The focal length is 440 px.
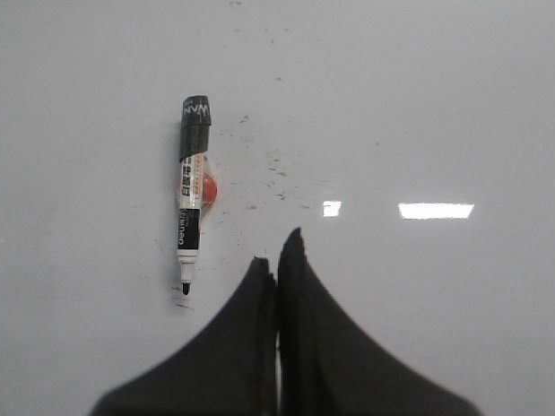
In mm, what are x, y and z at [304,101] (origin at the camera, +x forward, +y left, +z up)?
(333, -21, 81)

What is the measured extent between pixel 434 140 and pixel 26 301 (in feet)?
1.07

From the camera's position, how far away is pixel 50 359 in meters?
0.33

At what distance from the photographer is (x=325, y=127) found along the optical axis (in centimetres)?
33.2

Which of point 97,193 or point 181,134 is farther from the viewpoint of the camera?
point 97,193

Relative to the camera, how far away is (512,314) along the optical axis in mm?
317

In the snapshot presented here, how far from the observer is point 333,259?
12.82 inches

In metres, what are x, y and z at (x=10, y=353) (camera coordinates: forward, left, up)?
(0.330, 0.195, -0.106)

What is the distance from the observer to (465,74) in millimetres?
330

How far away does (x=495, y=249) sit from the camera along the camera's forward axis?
32.0 centimetres

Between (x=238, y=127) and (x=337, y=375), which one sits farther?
(x=238, y=127)

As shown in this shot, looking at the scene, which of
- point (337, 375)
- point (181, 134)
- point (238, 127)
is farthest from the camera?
point (238, 127)

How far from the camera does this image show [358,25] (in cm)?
33.6

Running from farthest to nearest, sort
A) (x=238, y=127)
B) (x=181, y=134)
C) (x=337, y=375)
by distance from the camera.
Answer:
(x=238, y=127)
(x=181, y=134)
(x=337, y=375)

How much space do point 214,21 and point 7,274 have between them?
9.73 inches

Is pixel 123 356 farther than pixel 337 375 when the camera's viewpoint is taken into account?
Yes

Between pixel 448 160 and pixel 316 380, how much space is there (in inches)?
11.38

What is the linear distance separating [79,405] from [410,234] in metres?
0.27

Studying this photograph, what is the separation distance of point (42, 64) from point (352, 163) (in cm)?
25.2

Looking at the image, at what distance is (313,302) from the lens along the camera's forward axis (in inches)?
3.74

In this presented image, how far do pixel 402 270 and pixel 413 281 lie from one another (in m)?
0.01

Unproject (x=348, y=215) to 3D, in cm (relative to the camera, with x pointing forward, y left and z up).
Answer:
(32.7, -5.3, -0.6)

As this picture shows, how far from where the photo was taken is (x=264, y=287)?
10.6 cm
